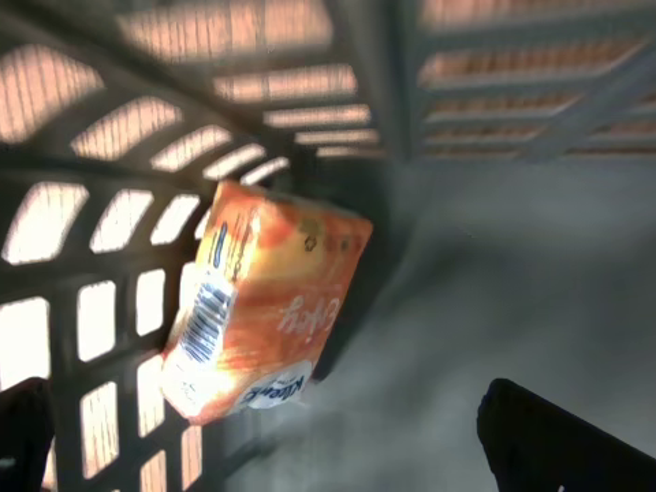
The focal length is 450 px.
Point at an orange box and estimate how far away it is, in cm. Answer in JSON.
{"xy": [283, 243], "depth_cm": 12.6}
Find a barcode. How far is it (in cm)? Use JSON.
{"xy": [213, 301], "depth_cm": 13.3}
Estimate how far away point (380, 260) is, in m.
0.16
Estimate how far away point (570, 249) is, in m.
0.14
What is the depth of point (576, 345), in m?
0.14
